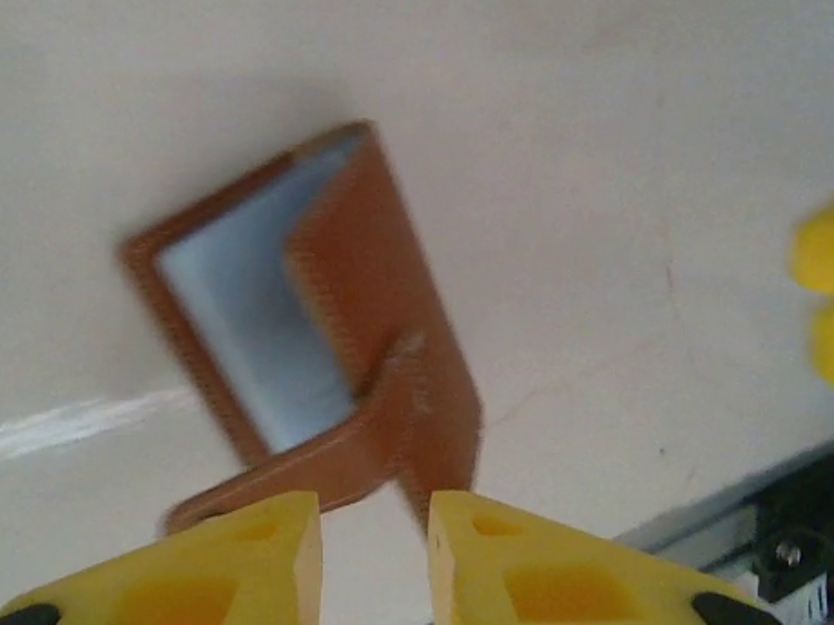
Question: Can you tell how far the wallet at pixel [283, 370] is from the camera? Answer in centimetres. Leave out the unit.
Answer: 21.2

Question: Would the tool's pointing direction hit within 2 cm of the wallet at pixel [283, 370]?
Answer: no

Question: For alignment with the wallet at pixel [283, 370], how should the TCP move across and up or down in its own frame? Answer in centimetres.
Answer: left 2.6, down 4.9

